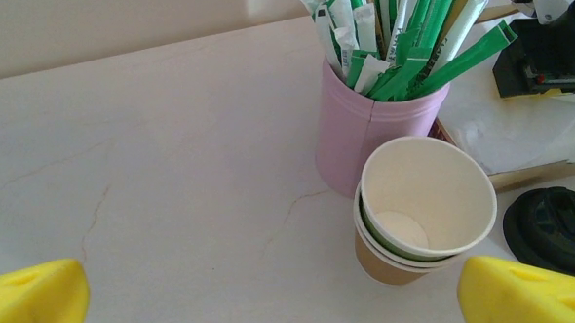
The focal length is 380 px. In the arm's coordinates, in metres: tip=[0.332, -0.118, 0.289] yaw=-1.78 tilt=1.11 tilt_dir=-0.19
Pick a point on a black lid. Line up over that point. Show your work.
Black lid: pixel (541, 219)
Where the gripper would land: below the image
Error right in the image ~ 0.234 m
Error up in the image ~ 0.120 m
Image right, in the arm's axes = (cos(yaw), sin(yaw)) = (cos(-1.78), sin(-1.78)) = (-0.208, -0.978)
Image up, in the arm's axes = (-sin(yaw), cos(yaw)) = (0.978, -0.208)
Move = error right * image right + error up * image up = 0.234 * (-0.208, -0.978) + 0.120 * (0.978, -0.208) = (0.069, -0.254) m
Target = tip + move = (0.332, -0.118) + (0.069, -0.254) = (0.401, -0.372) m
Length of the move = sqrt(0.069**2 + (-0.254)**2) = 0.263 m
Lined up before moving (within 0.02 m)? 0.263 >= 0.02, so no
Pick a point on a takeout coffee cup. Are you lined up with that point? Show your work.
Takeout coffee cup: pixel (428, 198)
Where the gripper would land: below the image
Error right in the image ~ 0.122 m
Error up in the image ~ 0.121 m
Image right, in the arm's axes = (cos(yaw), sin(yaw)) = (cos(-1.78), sin(-1.78)) = (-0.208, -0.978)
Image up, in the arm's axes = (-sin(yaw), cos(yaw)) = (0.978, -0.208)
Move = error right * image right + error up * image up = 0.122 * (-0.208, -0.978) + 0.121 * (0.978, -0.208) = (0.093, -0.144) m
Target = tip + move = (0.332, -0.118) + (0.093, -0.144) = (0.425, -0.262) m
Length of the move = sqrt(0.093**2 + (-0.144)**2) = 0.171 m
Lined up (within 0.02 m)? 0.171 >= 0.02, so no
